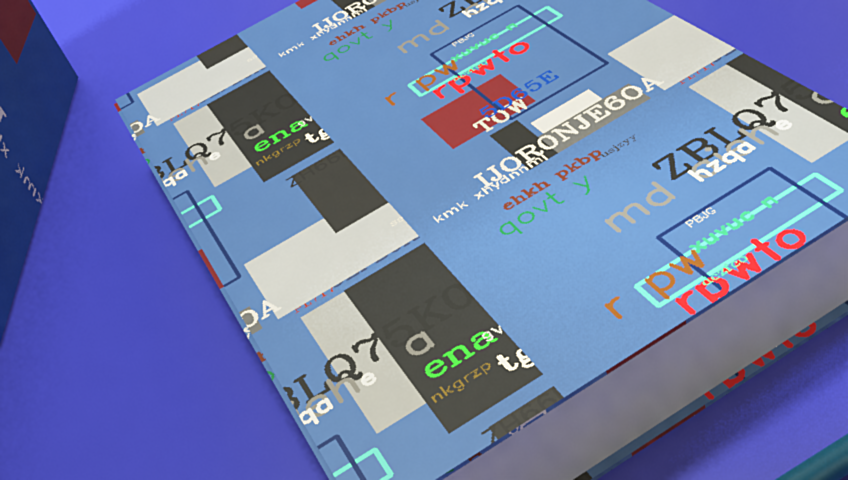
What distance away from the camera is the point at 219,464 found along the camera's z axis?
225mm

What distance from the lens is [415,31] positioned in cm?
28.0

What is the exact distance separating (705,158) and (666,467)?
5.9 centimetres

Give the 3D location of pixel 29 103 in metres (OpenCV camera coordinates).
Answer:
(-0.118, -0.041, 0.332)

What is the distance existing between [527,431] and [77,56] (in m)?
0.265

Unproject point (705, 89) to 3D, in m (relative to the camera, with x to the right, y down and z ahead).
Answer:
(0.058, -0.031, 0.227)

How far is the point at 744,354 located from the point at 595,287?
30mm

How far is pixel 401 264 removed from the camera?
0.216 metres

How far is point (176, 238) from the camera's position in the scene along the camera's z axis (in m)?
0.288

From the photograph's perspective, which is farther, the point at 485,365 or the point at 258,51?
the point at 258,51

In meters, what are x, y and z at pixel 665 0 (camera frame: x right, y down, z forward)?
(0.065, -0.065, 0.299)

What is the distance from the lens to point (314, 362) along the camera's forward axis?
0.204 metres

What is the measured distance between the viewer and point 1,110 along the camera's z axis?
0.313m

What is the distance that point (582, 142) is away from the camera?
0.744 ft

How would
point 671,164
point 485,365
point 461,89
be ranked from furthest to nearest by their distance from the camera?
point 461,89, point 671,164, point 485,365

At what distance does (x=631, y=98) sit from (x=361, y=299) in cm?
7.2

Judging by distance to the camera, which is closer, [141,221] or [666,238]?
[666,238]

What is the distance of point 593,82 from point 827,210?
6.6 centimetres

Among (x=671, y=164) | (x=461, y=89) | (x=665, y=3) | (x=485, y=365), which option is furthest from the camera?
(x=665, y=3)

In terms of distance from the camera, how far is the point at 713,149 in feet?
0.698

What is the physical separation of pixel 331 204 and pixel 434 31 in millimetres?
64

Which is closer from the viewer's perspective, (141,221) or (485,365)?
(485,365)

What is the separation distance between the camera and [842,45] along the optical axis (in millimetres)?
262
